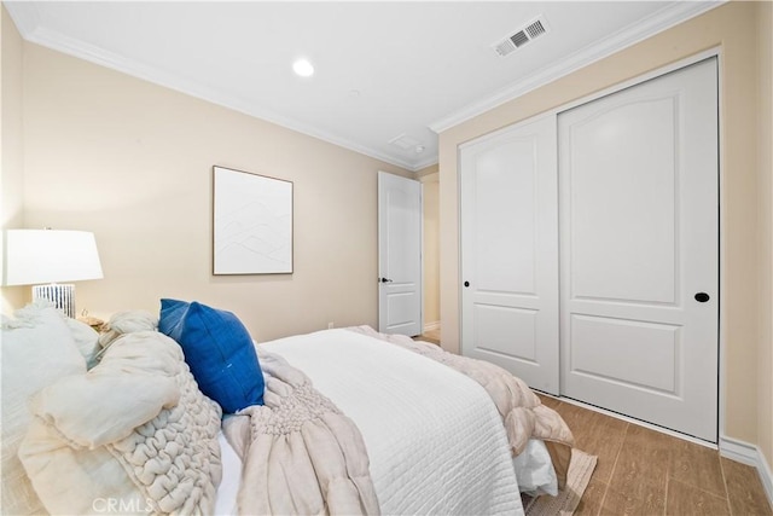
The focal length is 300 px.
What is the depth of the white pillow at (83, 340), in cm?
97.9
